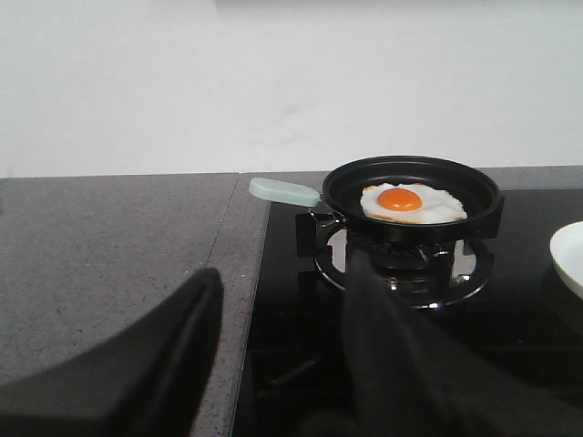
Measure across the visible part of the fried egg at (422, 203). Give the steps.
True size ~ 9.7 cm
Opposite edges: (360, 202), (462, 205)
Size in the image = sqrt((462 - 360)**2 + (205 - 202)**2) = 102 px
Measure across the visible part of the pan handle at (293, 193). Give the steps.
True size ~ 6.4 cm
Opposite edges: (250, 186), (320, 198)
Size in the image = sqrt((320 - 250)**2 + (198 - 186)**2) = 71 px
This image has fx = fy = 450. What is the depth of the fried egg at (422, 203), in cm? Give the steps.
Distance from the camera = focal length * true size / size in the image = 450 * 9.7 / 102 = 42.8 cm
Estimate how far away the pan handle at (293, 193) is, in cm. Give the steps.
Distance from the camera = focal length * true size / size in the image = 450 * 6.4 / 71 = 40.6 cm
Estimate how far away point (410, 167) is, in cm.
51.5
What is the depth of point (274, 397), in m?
0.321
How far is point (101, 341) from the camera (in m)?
0.376
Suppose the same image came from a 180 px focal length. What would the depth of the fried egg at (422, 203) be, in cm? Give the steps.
Distance from the camera = focal length * true size / size in the image = 180 * 9.7 / 102 = 17.1 cm
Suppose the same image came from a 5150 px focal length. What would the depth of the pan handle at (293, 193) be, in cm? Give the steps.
Distance from the camera = focal length * true size / size in the image = 5150 * 6.4 / 71 = 464.2 cm
